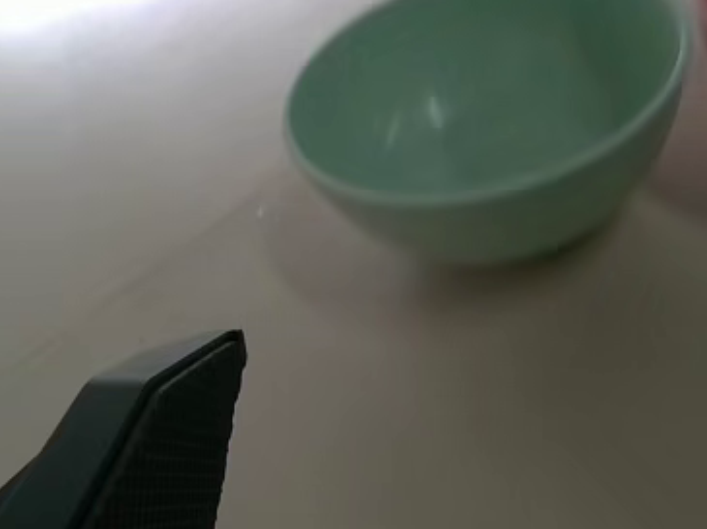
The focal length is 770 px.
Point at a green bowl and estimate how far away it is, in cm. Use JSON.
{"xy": [483, 117], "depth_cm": 29.1}
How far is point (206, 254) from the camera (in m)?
0.310
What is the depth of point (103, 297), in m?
0.309
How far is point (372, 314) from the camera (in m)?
0.258
